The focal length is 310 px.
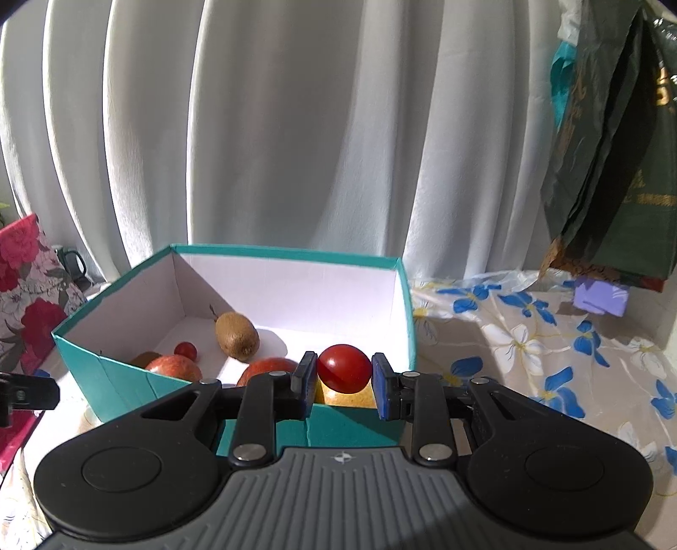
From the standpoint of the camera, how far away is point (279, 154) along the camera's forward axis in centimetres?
41.3

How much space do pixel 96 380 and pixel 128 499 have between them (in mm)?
220

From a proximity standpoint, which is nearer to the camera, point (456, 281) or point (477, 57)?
point (477, 57)

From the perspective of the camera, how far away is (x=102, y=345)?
245 mm

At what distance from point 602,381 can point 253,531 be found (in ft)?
1.431

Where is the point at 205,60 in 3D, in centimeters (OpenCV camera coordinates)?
(-17.7, -29.1, 30.4)

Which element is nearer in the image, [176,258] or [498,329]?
[176,258]

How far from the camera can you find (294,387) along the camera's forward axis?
9.6cm

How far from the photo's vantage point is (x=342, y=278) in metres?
0.344

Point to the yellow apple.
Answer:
[345,397]

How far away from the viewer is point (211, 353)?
34.0cm

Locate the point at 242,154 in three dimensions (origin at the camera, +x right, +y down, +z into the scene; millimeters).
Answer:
(-139, -181, 397)

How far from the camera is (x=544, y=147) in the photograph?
1.317ft

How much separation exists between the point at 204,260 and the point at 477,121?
0.423m

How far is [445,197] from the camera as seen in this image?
452 millimetres

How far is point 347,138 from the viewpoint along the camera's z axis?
0.418 m

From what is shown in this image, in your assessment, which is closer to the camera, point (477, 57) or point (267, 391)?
point (267, 391)

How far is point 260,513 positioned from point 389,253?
487mm
